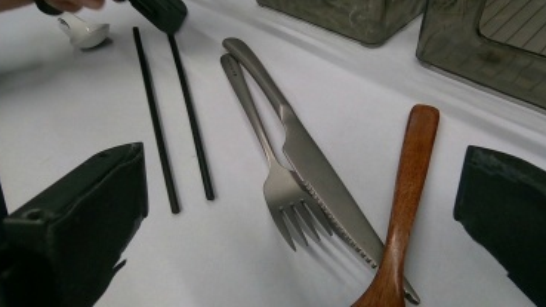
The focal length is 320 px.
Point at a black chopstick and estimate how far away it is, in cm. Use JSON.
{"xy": [153, 107], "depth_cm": 24.5}
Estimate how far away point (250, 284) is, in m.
0.147
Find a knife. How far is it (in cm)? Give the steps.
Position in the image: (309, 163)
Endpoints: (289, 160), (315, 143)
Size in pixels = sqrt((315 - 289)^2 + (160 - 143)^2) = 31 px
True size ≈ 1.9 cm
Depth = focal length * true size / size in pixels = 320 * 1.9 / 31 = 19.6 cm
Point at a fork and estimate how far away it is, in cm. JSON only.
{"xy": [290, 202], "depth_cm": 16.7}
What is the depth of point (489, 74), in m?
0.188
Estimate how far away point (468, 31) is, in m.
0.183
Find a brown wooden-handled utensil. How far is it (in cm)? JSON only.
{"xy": [383, 292], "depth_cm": 12.5}
